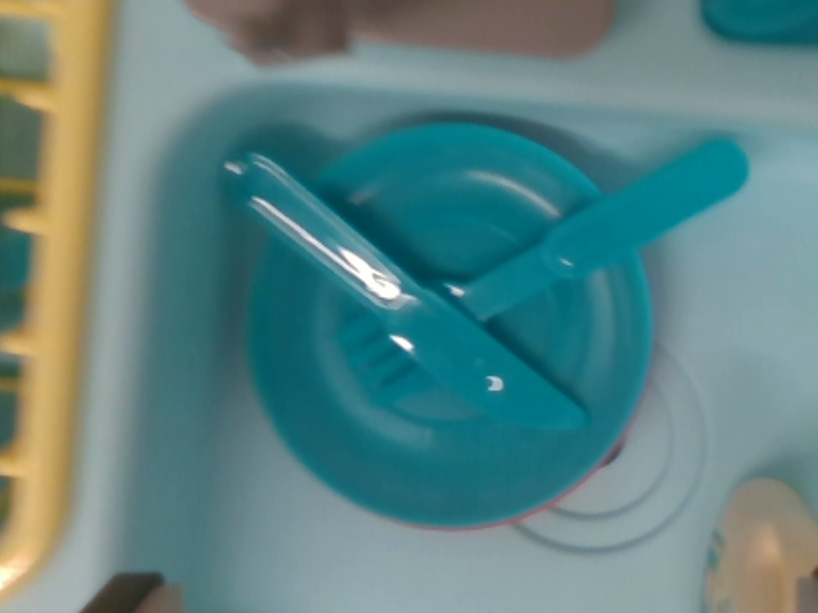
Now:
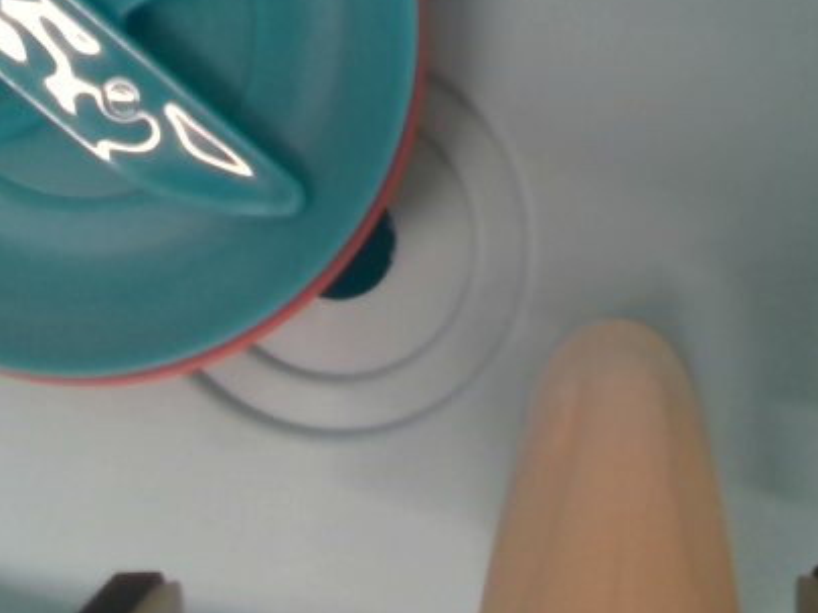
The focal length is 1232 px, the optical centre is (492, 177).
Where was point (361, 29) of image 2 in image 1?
[619, 325]
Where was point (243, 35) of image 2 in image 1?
[547, 327]
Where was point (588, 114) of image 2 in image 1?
[738, 359]
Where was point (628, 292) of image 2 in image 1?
[766, 461]
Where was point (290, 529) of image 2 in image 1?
[569, 609]
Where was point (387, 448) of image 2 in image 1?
[626, 558]
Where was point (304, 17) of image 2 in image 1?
[585, 318]
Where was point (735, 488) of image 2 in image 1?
out of view
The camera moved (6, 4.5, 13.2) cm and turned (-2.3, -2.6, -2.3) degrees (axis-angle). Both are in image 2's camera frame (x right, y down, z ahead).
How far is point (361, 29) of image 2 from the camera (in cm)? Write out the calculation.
Match in image 1: (619, 325)
Lens distortion: small
Without the rotation = (619, 325) rotated by (2.3, 2.6, 2.3) degrees = (670, 282)
Disparity in x = 670 - 361 = 309 px
Pixels from centre = 670 - 492 = 178 px
Depth = (focal length * move right - pixels from centre * move ahead) / disparity = (1232 * 6 - 178 * 13.2) / 309 = (7392 - 2349.6) / 309 = 5042.4 / 309 = 16.3 cm
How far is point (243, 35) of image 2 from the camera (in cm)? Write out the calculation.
Match in image 1: (547, 327)
Lens distortion: small
Without the rotation = (547, 327) rotated by (2.3, 2.6, 2.3) degrees = (598, 281)
Disparity in x = 598 - 243 = 355 px
Pixels from centre = 598 - 492 = 106 px
Depth = (focal length * move right - pixels from centre * move ahead) / disparity = (1232 * 6 - 106 * 13.2) / 355 = (7392 - 1399.2) / 355 = 5992.8 / 355 = 16.9 cm
